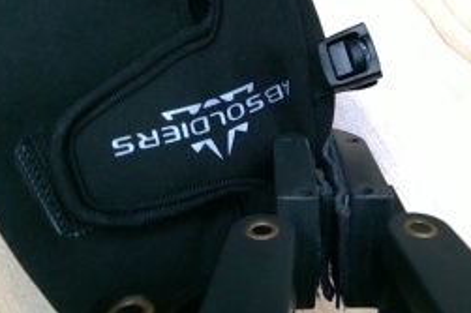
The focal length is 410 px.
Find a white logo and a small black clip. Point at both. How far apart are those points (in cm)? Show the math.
White logo: pixel (199, 120), depth ≈ 12.1 cm
Small black clip: pixel (348, 55), depth ≈ 10.9 cm
Difference across the image ≈ 4.5 cm
Depth difference = 12.1 - 10.9 = 1.2 cm
Distance = √(difference across the image² + depth difference²) = √(4.5² + 1.2²) = 4.7 cm
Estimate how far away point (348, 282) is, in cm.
8.3
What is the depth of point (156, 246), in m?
0.126
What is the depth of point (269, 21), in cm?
13.1
